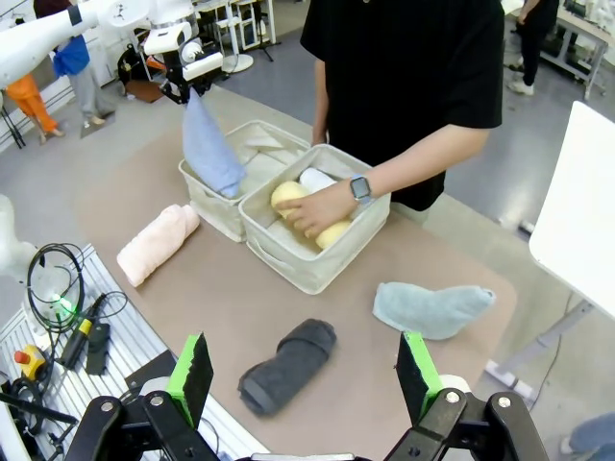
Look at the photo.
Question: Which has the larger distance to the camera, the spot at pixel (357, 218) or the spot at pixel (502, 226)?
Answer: spot at pixel (502, 226)

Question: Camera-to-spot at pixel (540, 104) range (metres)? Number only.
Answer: 2.79

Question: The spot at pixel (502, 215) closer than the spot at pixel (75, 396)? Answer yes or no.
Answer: no

